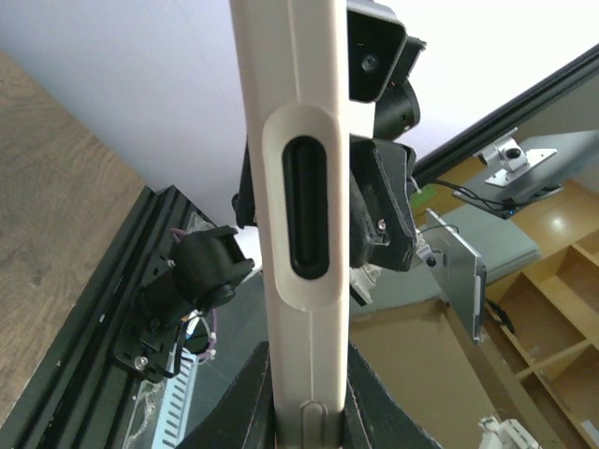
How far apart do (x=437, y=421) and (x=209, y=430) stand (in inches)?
134.12

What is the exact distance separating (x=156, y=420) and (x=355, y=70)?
1.314ft

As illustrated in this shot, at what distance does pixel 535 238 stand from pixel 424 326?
1400mm

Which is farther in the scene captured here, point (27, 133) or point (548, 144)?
point (548, 144)

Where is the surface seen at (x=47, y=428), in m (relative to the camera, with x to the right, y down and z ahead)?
(-0.219, 0.172, 0.310)

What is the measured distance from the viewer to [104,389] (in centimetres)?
36.6

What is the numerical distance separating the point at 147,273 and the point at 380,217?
16.04 inches

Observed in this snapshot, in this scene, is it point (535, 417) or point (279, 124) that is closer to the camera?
point (279, 124)

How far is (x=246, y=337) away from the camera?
639 mm

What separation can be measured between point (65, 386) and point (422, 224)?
92.4cm

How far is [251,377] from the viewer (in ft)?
0.237

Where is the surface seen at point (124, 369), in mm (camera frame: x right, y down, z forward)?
(-195, 156, 398)

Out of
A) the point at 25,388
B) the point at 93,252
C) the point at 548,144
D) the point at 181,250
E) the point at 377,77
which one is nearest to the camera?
the point at 377,77

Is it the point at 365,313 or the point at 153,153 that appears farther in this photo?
the point at 365,313

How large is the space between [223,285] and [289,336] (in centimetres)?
37.2

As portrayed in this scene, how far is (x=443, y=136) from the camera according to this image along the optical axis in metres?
0.736

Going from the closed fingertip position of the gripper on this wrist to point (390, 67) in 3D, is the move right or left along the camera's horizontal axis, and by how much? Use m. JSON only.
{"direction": "right", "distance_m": 0.045}

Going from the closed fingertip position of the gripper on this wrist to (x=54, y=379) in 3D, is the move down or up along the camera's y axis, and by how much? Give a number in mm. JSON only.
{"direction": "down", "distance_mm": 106}

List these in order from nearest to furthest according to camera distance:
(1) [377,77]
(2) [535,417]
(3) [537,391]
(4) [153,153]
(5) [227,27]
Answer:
(1) [377,77] → (5) [227,27] → (4) [153,153] → (2) [535,417] → (3) [537,391]

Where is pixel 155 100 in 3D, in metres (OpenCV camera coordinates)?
(-0.259, -0.223, 0.640)

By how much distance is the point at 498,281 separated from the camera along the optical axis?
11.889 feet

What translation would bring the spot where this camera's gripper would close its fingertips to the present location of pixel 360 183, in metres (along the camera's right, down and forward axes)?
(0.031, -0.059, 0.106)

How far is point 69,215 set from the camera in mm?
460

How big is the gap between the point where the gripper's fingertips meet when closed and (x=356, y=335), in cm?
377.0

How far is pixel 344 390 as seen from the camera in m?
0.067

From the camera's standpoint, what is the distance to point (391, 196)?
0.164m

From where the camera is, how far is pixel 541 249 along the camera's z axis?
3481 mm
